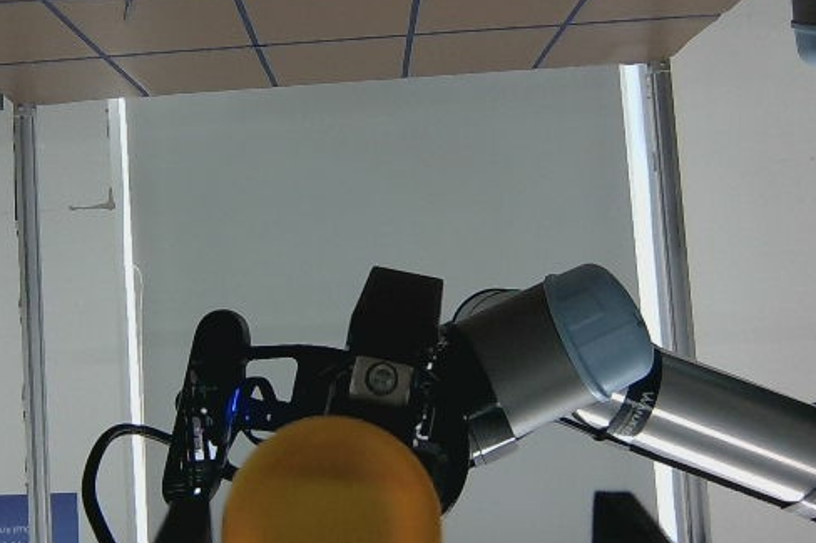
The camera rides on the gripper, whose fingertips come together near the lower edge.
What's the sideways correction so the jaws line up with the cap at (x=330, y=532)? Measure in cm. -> 1.4 cm to the left.
